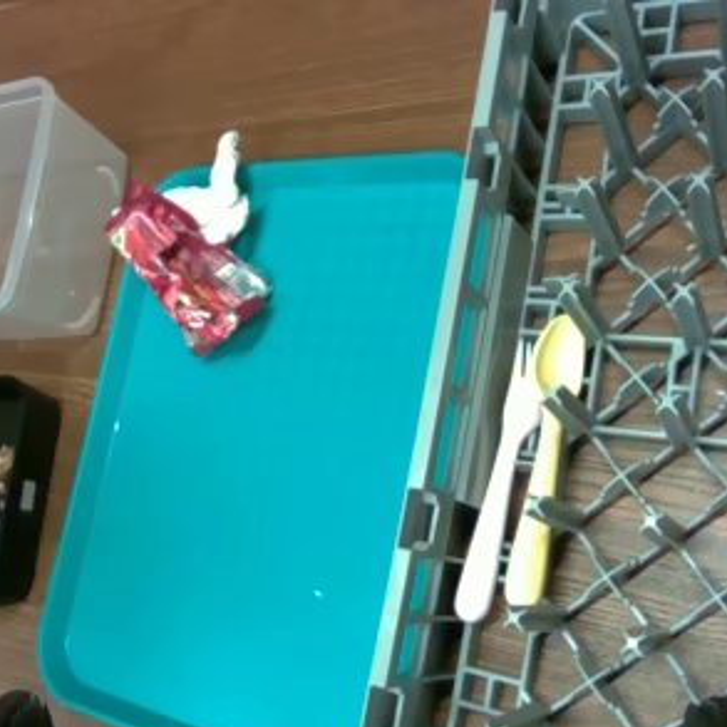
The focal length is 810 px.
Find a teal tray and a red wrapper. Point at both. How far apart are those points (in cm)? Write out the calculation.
Teal tray: at (227, 549), depth: about 55.2 cm
Red wrapper: at (209, 289), depth: about 55.3 cm
Gap across the image: about 17.9 cm
Depth gap = 55.3 - 55.2 = 0.1 cm
Distance = sqrt(gap across the image^2 + depth gap^2) = sqrt(17.9^2 + 0.1^2) = 17.9 cm
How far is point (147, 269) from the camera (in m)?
0.555
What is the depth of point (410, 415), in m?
0.508
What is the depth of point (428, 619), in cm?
40.5
